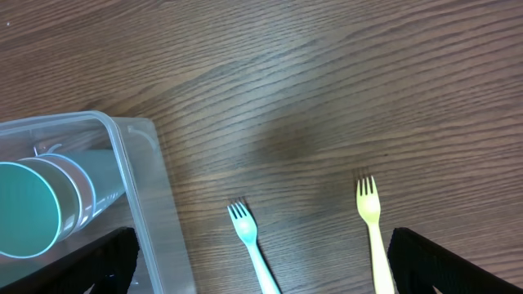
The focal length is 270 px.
- L/R of the mint-green round plastic cup at [29, 207] w.r.t. gripper: left
- viewer distance to the pale green fork (cm): 30
- the mint-green round plastic cup at [29, 207] depth along approach from the jaw tips (cm): 10
- lateral correction for the pale green fork: right
